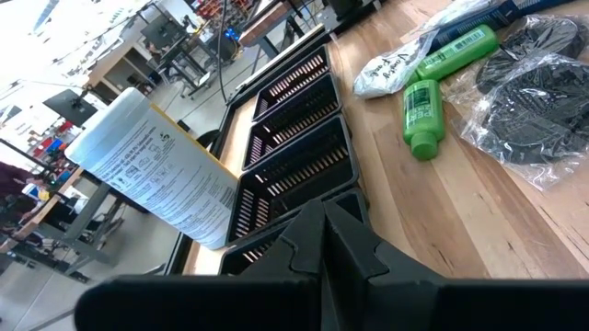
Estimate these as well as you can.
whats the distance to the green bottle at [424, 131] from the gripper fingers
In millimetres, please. 207mm
